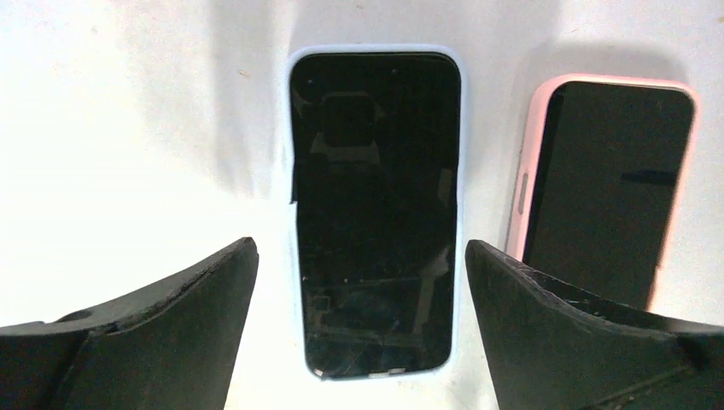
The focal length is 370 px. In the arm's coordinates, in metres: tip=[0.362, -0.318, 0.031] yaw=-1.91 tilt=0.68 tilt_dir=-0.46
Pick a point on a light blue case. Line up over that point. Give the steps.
Light blue case: at (375, 214)
Where the gripper would land: (356, 241)
Offset right in the picture ≈ 0.008 m
Offset up in the picture ≈ 0.011 m
Picture right, in the arm's axes = (cos(yaw), sin(yaw)) = (cos(-1.91), sin(-1.91)) = (-0.333, -0.943)
Picture up, in the arm's axes = (-sin(yaw), cos(yaw)) = (0.943, -0.333)
Move = offset right · picture right + offset up · picture up = 0.008 · (-0.333, -0.943) + 0.011 · (0.943, -0.333) = (0.008, -0.011) m
Target = tip + move = (0.362, -0.318) + (0.008, -0.011) = (0.370, -0.329) m
Length of the move = √(0.008² + (-0.011)²) = 0.014 m
Lined up already (within 0.02 m)? 0.014 < 0.02, so yes
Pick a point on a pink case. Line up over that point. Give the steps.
Pink case: at (534, 158)
Where the gripper would land: (356, 241)
Offset right in the picture ≈ 0.079 m
Offset up in the picture ≈ 0.035 m
Picture right, in the arm's axes = (cos(yaw), sin(yaw)) = (cos(-1.91), sin(-1.91)) = (-0.333, -0.943)
Picture up, in the arm's axes = (-sin(yaw), cos(yaw)) = (0.943, -0.333)
Move = offset right · picture right + offset up · picture up = 0.079 · (-0.333, -0.943) + 0.035 · (0.943, -0.333) = (0.007, -0.086) m
Target = tip + move = (0.362, -0.318) + (0.007, -0.086) = (0.369, -0.404) m
Length of the move = √(0.007² + (-0.086)²) = 0.086 m
Lined up already (within 0.02 m)? 0.086 ≥ 0.02, so no
